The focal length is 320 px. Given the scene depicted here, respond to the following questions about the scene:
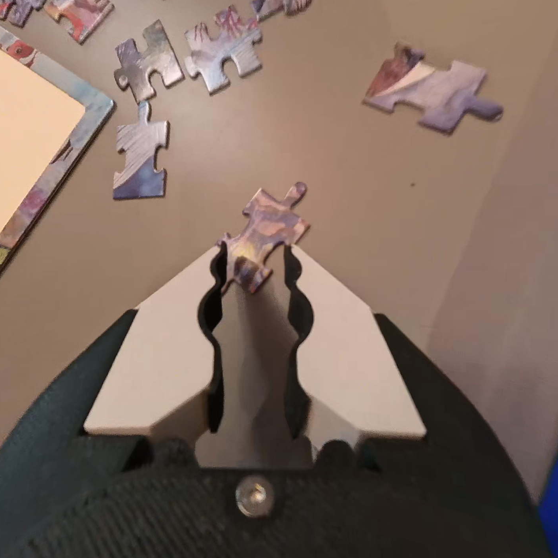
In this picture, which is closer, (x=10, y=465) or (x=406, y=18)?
(x=10, y=465)

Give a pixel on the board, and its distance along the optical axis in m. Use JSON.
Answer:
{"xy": [1, 93], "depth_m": 0.209}

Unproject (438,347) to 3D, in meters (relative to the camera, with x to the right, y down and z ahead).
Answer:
(0.071, 0.031, 0.149)

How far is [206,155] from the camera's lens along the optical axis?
0.588 feet

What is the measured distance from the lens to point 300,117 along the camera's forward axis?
0.568 ft

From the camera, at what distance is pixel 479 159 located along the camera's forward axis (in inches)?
6.15

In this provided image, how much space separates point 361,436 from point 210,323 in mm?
56

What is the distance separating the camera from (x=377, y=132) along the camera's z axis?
16.6 cm

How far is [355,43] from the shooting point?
0.569 feet

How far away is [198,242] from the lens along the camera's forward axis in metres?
0.17

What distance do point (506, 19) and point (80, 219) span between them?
25.1cm

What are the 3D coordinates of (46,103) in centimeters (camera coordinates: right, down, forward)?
(-15.7, -11.8, 20.1)

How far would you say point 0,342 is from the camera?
0.18m

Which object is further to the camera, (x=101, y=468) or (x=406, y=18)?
(x=406, y=18)

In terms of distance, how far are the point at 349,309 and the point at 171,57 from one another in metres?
0.19

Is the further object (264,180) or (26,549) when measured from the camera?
(264,180)

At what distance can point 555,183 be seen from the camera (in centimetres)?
15.0

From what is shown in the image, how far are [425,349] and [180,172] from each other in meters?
0.16
